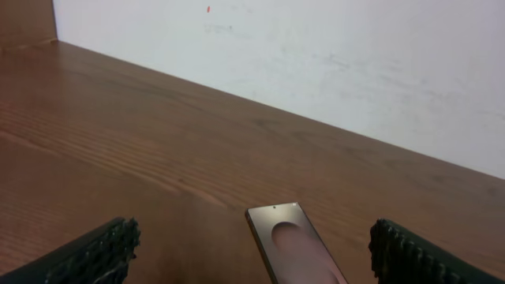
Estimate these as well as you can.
How far to go forward till I'm level with the phone (cm)?
about 11.6 cm
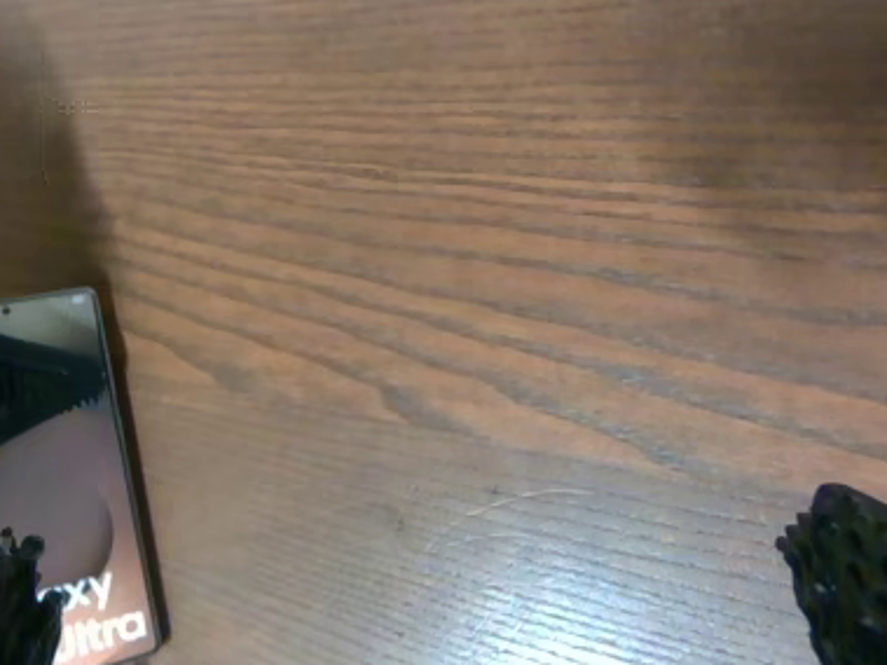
How far to go forward till I'm level with the phone (cm)?
about 18.7 cm
